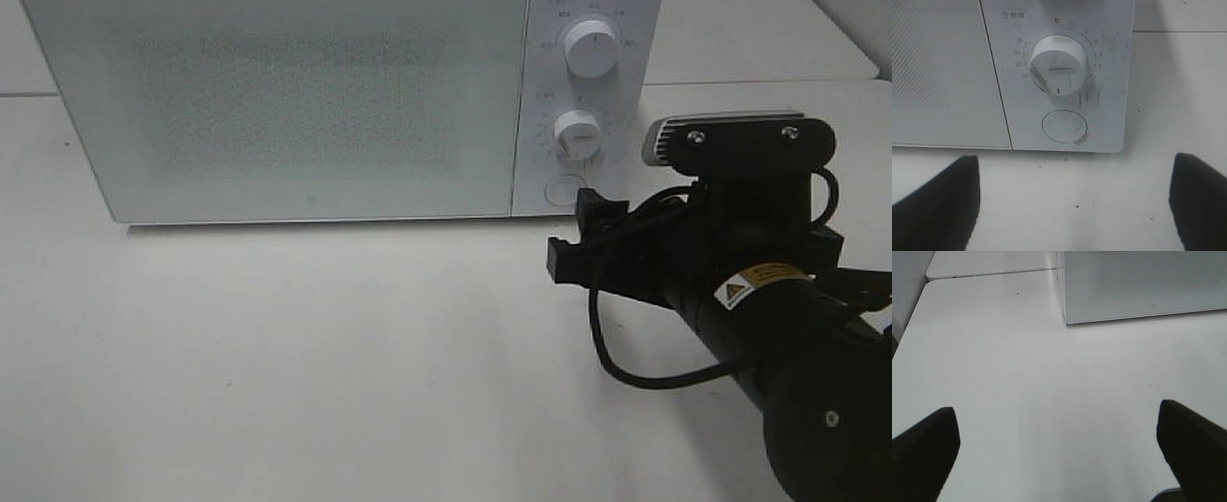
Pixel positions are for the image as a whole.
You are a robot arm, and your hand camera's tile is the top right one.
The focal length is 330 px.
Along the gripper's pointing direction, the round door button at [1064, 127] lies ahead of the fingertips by 13.4 centimeters.
